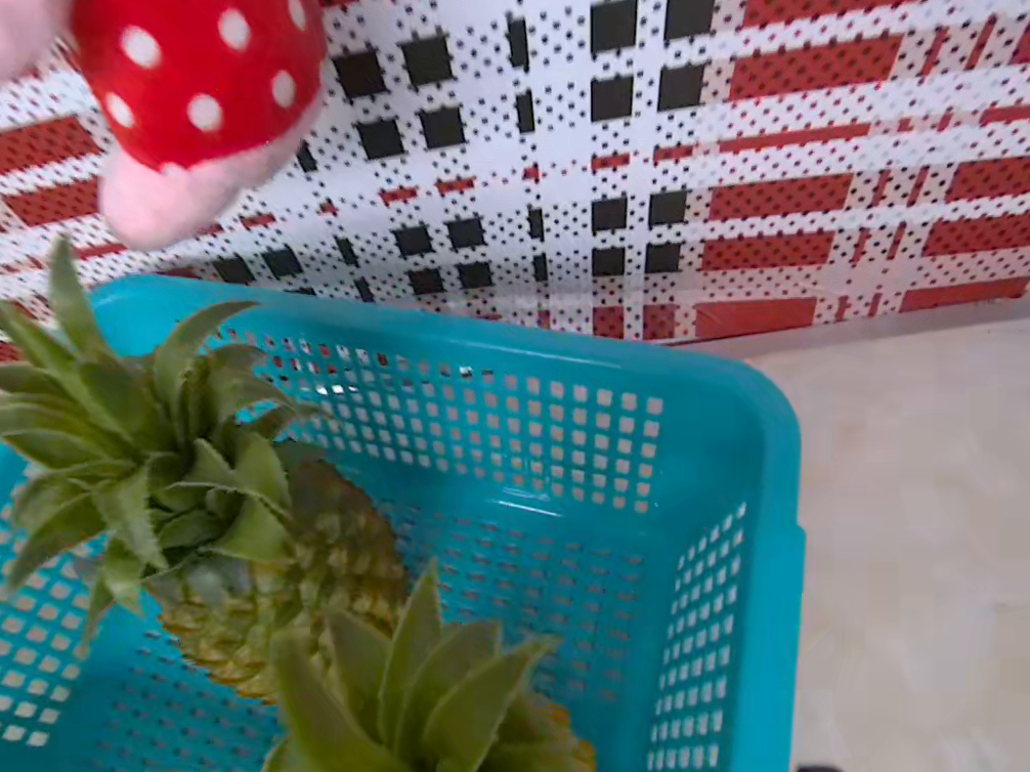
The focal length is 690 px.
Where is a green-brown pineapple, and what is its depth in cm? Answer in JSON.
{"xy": [232, 523], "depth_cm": 22.9}
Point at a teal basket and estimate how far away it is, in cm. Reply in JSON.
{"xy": [581, 468], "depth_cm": 34.1}
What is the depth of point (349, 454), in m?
0.40
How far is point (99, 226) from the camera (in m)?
0.38
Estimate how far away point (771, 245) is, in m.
0.39
